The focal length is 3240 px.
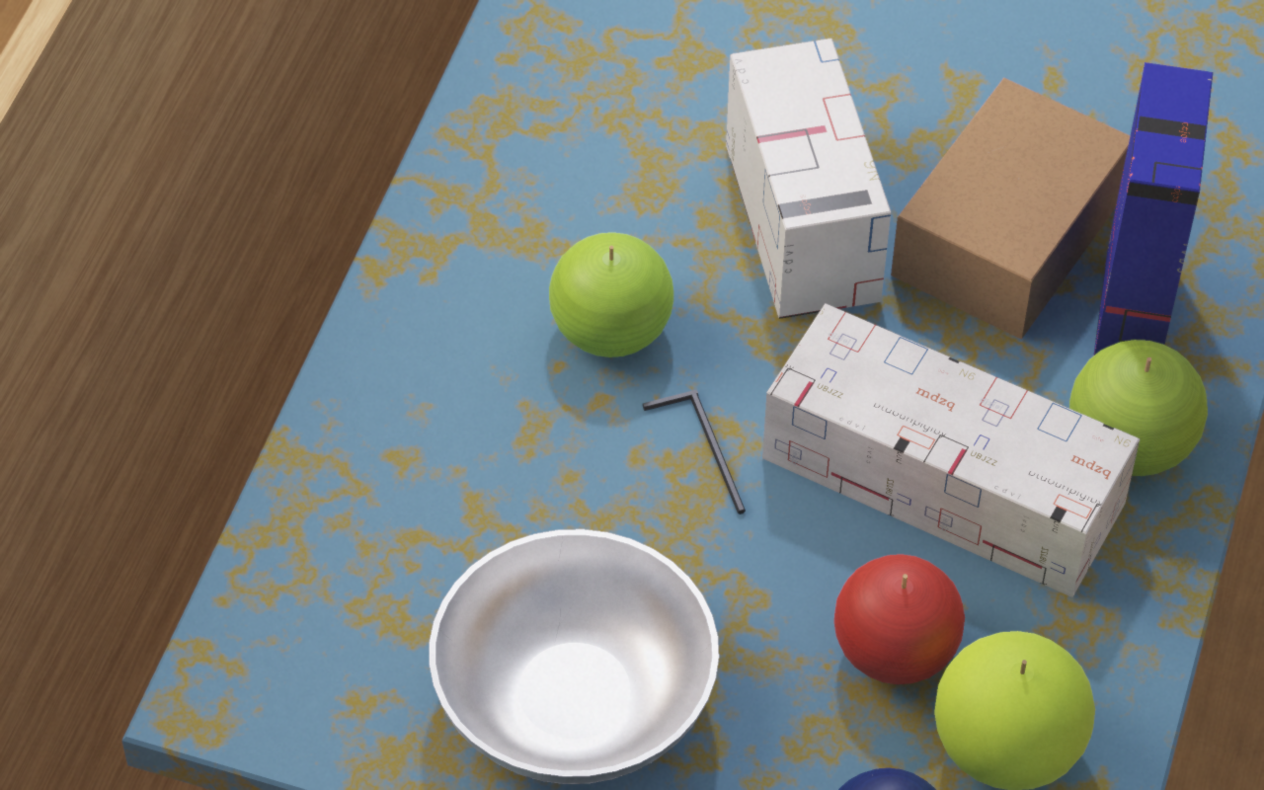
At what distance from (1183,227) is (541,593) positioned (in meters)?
0.395

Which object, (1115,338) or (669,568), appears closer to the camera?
(669,568)

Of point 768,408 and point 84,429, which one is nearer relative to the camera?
point 768,408

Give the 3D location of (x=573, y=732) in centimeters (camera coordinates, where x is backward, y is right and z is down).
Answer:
(-169.6, -3.1, 17.6)

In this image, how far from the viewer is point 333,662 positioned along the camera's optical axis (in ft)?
5.658

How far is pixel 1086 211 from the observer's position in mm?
1852

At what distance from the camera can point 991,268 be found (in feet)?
5.981

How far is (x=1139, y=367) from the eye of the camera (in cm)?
175.7

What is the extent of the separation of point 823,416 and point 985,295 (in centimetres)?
15.5

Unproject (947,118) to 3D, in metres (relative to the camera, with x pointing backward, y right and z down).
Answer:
(-1.955, 0.190, -0.167)

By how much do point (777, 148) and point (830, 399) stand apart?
0.539ft

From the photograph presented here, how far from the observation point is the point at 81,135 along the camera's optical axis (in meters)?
1.823

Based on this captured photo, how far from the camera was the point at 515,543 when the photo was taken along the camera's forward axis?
171.7 cm

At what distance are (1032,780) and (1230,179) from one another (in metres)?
0.457

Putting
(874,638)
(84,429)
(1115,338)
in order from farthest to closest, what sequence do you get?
(84,429) > (1115,338) > (874,638)

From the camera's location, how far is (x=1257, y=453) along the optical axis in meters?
2.846

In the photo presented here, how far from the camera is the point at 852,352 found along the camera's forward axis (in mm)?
1770
